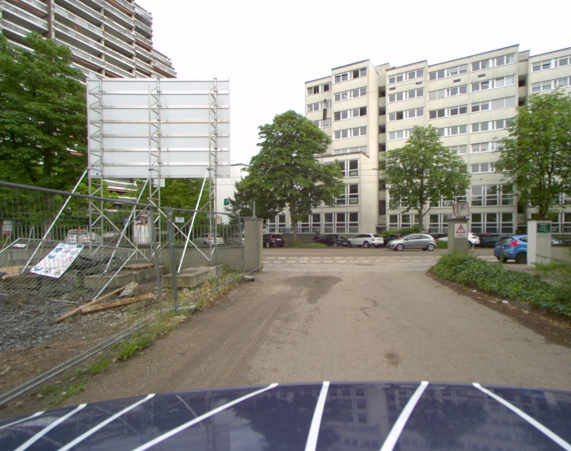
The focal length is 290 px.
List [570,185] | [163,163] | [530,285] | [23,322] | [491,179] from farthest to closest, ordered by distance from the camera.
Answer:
1. [491,179]
2. [570,185]
3. [163,163]
4. [23,322]
5. [530,285]

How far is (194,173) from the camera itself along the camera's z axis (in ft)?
35.6

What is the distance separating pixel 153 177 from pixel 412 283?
9.45 meters

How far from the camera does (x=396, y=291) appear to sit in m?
7.28

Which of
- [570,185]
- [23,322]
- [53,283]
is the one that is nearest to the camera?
[23,322]

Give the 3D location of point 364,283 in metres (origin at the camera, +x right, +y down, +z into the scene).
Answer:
(2.49, 1.79, 8.65)

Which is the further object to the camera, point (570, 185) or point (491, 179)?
point (491, 179)

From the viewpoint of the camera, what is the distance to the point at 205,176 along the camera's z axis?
1077 cm

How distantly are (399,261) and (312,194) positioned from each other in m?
18.4

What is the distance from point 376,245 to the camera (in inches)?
1112

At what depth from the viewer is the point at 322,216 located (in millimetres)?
39406

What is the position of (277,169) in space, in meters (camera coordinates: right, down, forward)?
(-0.53, -5.59, 30.06)

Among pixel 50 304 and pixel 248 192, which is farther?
pixel 248 192

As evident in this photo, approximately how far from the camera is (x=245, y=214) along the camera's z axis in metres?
34.7

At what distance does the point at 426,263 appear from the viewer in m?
15.1

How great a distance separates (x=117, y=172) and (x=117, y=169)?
0.08 m

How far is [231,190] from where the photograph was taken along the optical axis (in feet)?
155

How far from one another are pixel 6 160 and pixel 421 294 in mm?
20026

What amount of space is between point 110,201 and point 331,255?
139ft

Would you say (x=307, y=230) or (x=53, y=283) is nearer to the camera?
(x=53, y=283)

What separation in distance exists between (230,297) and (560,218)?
1813 inches

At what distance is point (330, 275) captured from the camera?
34.4ft

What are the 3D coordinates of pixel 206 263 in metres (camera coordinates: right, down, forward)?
(-2.47, 1.26, 10.02)
